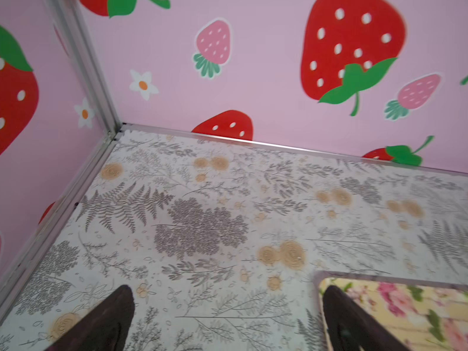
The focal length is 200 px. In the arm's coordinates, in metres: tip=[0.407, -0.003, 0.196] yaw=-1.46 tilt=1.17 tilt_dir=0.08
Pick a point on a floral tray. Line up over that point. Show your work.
Floral tray: at (435, 318)
Where the gripper would land: (217, 334)
Error right in the picture ≈ 0.302 m
Error up in the picture ≈ 0.019 m
Picture right, in the arm's axes = (cos(yaw), sin(yaw)) = (cos(-1.46), sin(-1.46)) = (0.111, -0.994)
Picture up, in the arm's axes = (-sin(yaw), cos(yaw)) = (0.994, 0.111)
Move = error right * picture right + error up * picture up = 0.302 * (0.111, -0.994) + 0.019 * (0.994, 0.111) = (0.052, -0.298) m
Goal = tip + move = (0.407, -0.003) + (0.052, -0.298) = (0.459, -0.301) m
Distance to move = sqrt(0.052^2 + (-0.298)^2) = 0.303 m
Lined up before the move (within 0.02 m)? 0.303 >= 0.02, so no
